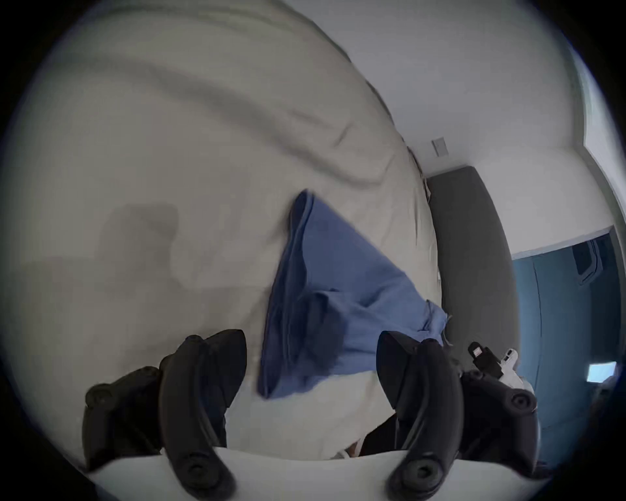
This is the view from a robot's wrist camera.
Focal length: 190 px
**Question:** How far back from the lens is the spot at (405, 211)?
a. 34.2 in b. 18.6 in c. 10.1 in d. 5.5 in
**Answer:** b. 18.6 in

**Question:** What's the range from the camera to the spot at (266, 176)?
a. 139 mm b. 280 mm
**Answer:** a. 139 mm

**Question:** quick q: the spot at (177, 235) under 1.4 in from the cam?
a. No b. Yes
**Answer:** a. No

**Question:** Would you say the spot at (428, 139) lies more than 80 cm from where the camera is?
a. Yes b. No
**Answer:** a. Yes

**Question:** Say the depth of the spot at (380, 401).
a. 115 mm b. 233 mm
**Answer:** b. 233 mm

